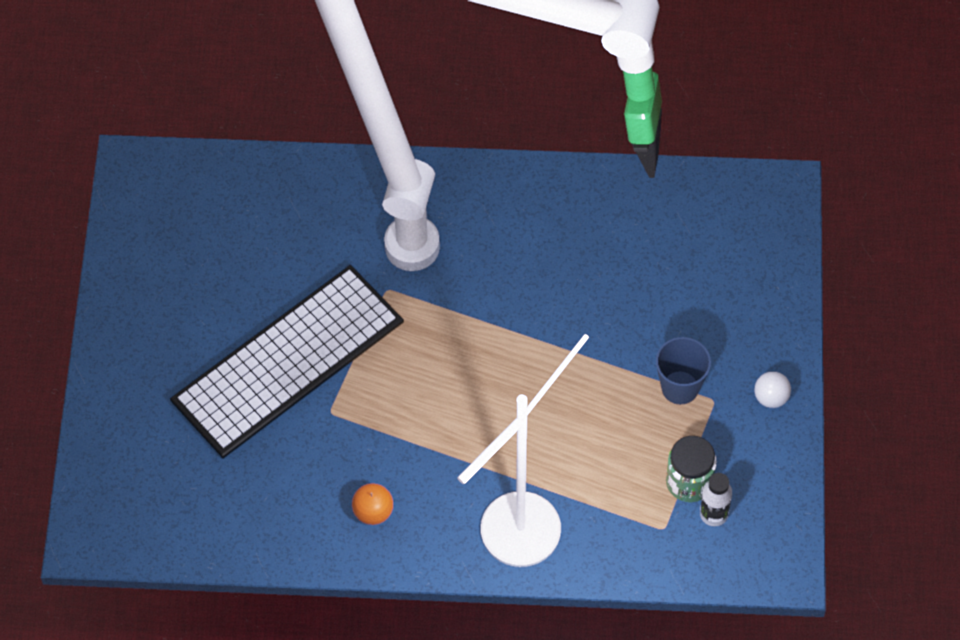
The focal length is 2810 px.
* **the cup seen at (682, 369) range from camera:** 430 cm.
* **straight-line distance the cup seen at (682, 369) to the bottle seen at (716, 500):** 27 cm.
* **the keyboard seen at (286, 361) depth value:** 431 cm.
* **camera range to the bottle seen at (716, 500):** 412 cm.
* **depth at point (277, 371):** 430 cm.
